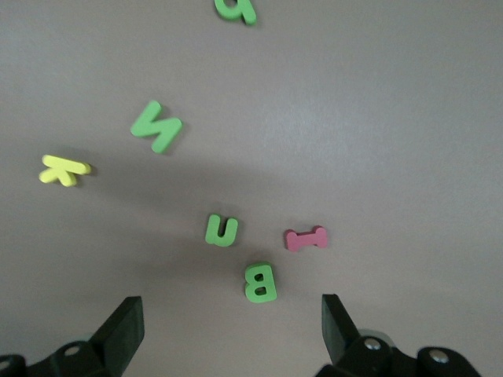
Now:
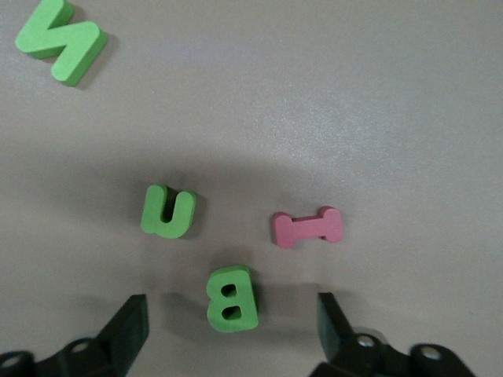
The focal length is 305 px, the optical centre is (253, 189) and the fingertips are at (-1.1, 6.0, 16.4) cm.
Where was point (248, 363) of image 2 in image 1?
[270, 322]
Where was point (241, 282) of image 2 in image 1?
[266, 272]
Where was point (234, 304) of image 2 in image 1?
[262, 286]
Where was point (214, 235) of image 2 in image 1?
[249, 243]
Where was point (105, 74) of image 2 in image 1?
[182, 146]
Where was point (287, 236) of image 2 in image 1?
[293, 244]
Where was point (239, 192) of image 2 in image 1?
[264, 217]
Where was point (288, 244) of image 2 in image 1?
[294, 249]
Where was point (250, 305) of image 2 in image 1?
[271, 286]
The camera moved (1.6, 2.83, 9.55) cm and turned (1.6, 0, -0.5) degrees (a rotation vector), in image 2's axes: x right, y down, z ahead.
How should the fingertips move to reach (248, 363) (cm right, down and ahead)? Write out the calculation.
Match in image 1: (270, 322)
Lens distortion: small
With the camera's turn undone = (270, 322) rotated by (-1.6, 0, 0.5) degrees = (269, 332)
Shift in y = 332 − 363 = -31 px
Pixels from centre = 332 − 189 = 143 px
Depth = (focal length × move down − pixels from centre × move ahead) ÷ shift = (305 × 2.83 − 143 × 9.55) ÷ (-31) = (863.15 − 1365.65) ÷ (-31) = -502.5 ÷ (-31) = 16.2 cm
Right of the camera = (x − centre x) × depth ÷ focal length = (248 − 253) × 16.2 ÷ 305 = -0.3 cm
Down from the camera = (y − centre y) × depth ÷ focal length = (363 − 189) × 16.2 ÷ 305 = 9.2 cm
Offset = (right, down, depth) − fingertips = (-0.3, 9.2, 16.2) − (-1.1, 6.0, 16.4) = (0.8, 3.2, -0.2) cm
Between the fingers? no
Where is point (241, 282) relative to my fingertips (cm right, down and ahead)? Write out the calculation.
Match in image 1: (266, 272)
Lens distortion: small
With the camera's turn undone = (266, 272) rotated by (-1.6, 0, 0.5) degrees = (265, 281)
Shift in x = 265 − 241 = 24 px
Pixels from centre = 265 − 253 = 12 px
Depth = (focal length × move right − pixels from centre × move ahead) ÷ shift = (305 × 1.6 − 12 × 9.55) ÷ 24 = (488 − 114.6) ÷ 24 = 373.4 ÷ 24 = 15.6 cm
Right of the camera = (x − centre x) × depth ÷ focal length = (241 − 253) × 15.6 ÷ 305 = -0.6 cm
Down from the camera = (y − centre y) × depth ÷ focal length = (282 − 189) × 15.6 ÷ 305 = 4.8 cm
Offset = (right, down, depth) − fingertips = (-0.6, 4.8, 15.6) − (-1.1, 6.0, 16.4) = (0.5, -1.2, -0.8) cm
Between the fingers? maybe
